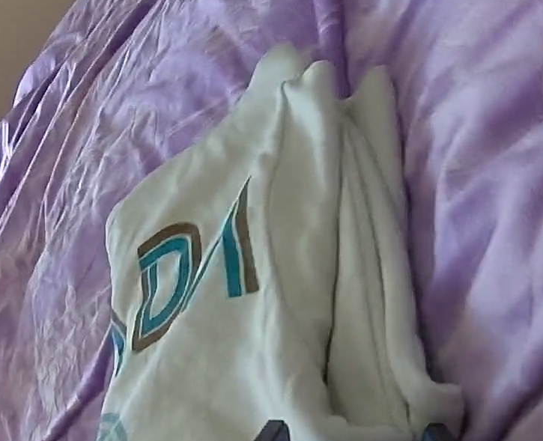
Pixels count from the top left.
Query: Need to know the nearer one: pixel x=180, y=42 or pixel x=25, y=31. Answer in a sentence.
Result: In this photo, of pixel x=180, y=42 and pixel x=25, y=31, the one closer to the camera is pixel x=180, y=42.
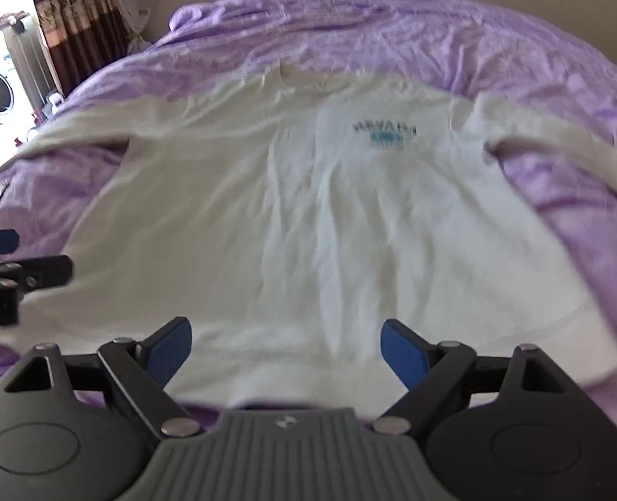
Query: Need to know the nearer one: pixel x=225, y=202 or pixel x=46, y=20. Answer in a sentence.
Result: In this photo, of pixel x=225, y=202 and pixel x=46, y=20, the one closer to the camera is pixel x=225, y=202.
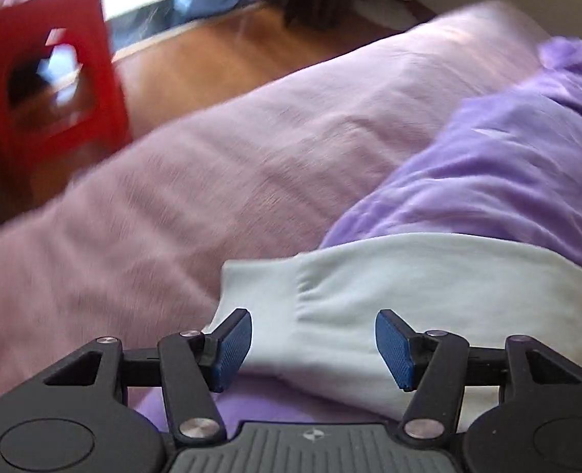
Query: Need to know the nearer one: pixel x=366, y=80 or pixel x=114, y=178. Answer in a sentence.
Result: In this photo, of pixel x=366, y=80 and pixel x=114, y=178, the one closer to the camera is pixel x=114, y=178.
